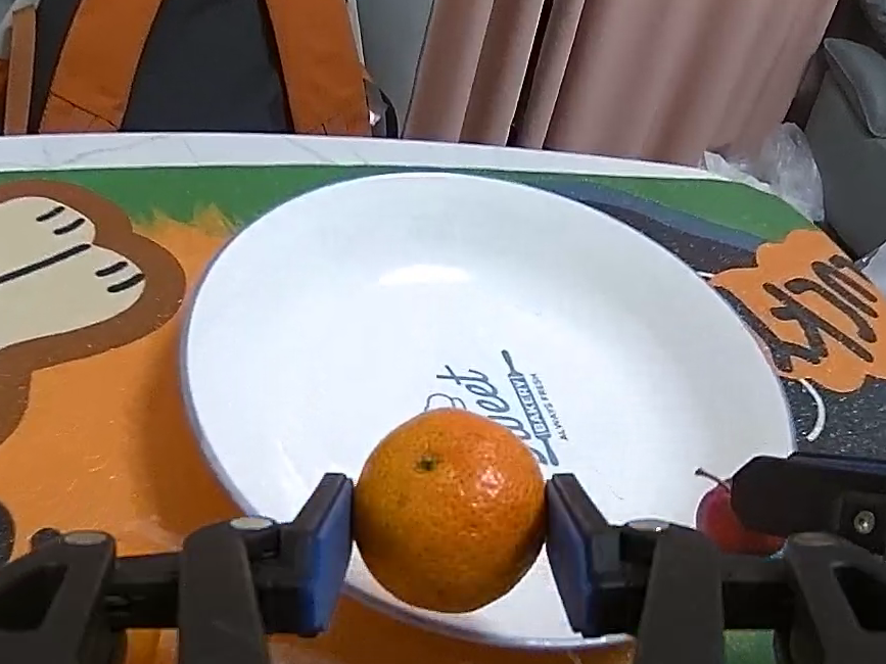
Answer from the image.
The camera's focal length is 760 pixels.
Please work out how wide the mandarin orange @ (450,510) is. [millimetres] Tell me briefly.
Side to side, the width of the mandarin orange @ (450,510) is about 33 mm.
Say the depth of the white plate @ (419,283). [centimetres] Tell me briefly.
The z-distance from the camera to the white plate @ (419,283) is 31 cm.
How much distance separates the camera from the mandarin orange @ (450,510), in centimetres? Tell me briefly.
From where the picture was taken, the mandarin orange @ (450,510) is about 12 cm away.
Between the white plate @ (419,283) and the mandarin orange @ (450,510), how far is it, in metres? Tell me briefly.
As the crow flies, the mandarin orange @ (450,510) to the white plate @ (419,283) is 0.19 m.
